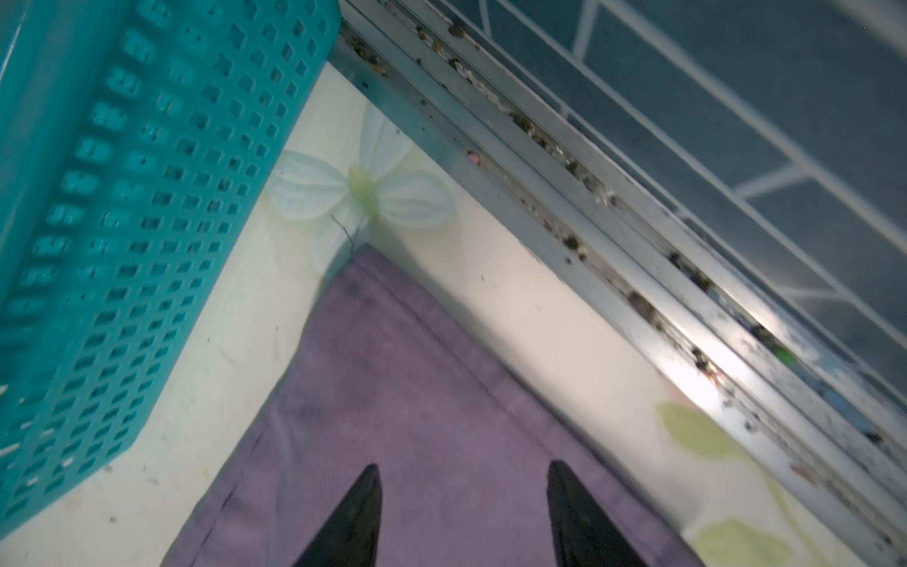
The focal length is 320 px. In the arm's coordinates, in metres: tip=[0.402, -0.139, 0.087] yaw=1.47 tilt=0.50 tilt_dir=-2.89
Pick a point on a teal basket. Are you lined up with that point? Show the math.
Teal basket: pixel (152, 97)
Spot straight below the gripper: (484, 393)
Error right in the picture ≈ -0.099 m
Error up in the picture ≈ 0.109 m
Picture right, in the arm's axes = (cos(yaw), sin(yaw)) = (cos(1.47), sin(1.47)) = (0.101, 0.995)
Picture up, in the arm's axes = (-sin(yaw), cos(yaw)) = (-0.995, 0.101)
Move = error right * picture right + error up * picture up = -0.099 * (0.101, 0.995) + 0.109 * (-0.995, 0.101) = (-0.118, -0.087) m
Goal = tip + move = (0.402, -0.139) + (-0.118, -0.087) = (0.284, -0.226) m
Length of the move = sqrt((-0.118)^2 + (-0.087)^2) = 0.147 m
Lined up (within 0.02 m)? 0.147 >= 0.02, so no
